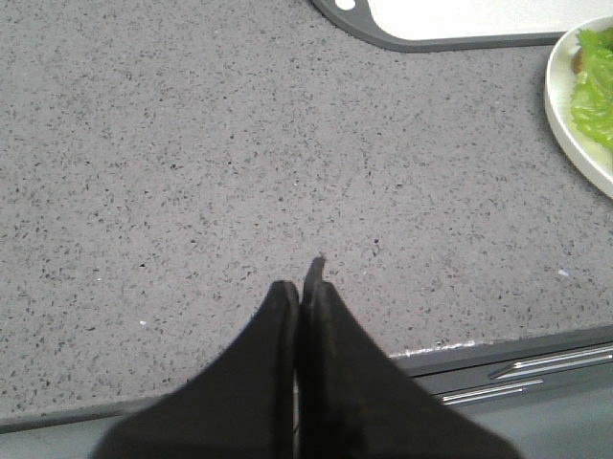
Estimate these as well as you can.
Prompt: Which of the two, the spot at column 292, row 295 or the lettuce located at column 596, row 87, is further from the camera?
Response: The lettuce located at column 596, row 87 is more distant.

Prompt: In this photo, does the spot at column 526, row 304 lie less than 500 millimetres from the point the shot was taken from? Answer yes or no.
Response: Yes.

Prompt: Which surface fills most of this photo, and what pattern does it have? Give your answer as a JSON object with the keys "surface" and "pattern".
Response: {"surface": "grey countertop", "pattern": "speckled"}

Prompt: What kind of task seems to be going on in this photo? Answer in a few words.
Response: Preparing or handling food

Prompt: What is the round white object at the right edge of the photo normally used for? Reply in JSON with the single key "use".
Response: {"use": "holding or serving food"}

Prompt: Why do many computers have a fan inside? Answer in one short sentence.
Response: A fan moves air to keep the computer's parts from overheating.

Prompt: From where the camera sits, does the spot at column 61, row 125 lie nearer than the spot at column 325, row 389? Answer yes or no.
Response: No.

